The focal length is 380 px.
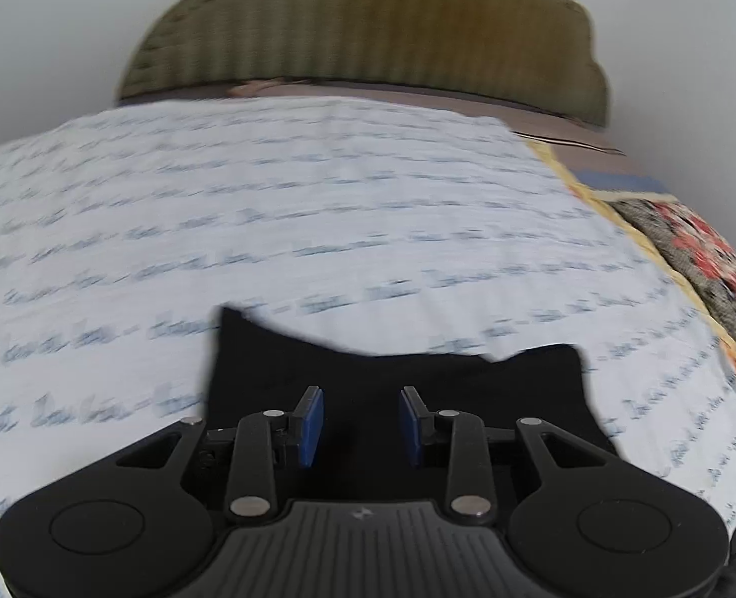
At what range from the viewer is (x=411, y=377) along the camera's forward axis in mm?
251

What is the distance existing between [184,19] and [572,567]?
108.3 centimetres

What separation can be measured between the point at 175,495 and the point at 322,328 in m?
0.233

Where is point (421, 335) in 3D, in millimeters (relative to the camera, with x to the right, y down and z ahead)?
(44, 30, 304)

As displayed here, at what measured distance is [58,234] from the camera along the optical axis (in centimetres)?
29.9

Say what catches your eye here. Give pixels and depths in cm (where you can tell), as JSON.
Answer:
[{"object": "floral blanket", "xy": [697, 263]}, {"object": "black pants", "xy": [365, 378], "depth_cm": 24.7}, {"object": "olive quilted headboard", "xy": [365, 31], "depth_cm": 87.8}, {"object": "white bed sheet", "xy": [285, 212], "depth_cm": 38.4}]

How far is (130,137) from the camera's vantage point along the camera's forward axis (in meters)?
0.451

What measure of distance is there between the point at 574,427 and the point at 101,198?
1.734 feet

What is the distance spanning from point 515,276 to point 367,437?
10.02 inches

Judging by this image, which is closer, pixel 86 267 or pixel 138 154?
pixel 86 267

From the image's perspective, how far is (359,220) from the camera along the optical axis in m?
0.397

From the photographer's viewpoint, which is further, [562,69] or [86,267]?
[562,69]

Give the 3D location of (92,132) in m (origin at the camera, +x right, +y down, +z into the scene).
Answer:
(-0.444, -0.272, 0.444)

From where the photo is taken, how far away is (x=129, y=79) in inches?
27.64

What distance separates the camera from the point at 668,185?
1.235 m

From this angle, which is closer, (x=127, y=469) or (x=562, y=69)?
(x=127, y=469)

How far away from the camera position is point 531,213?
50.4cm

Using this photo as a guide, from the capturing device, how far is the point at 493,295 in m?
0.355
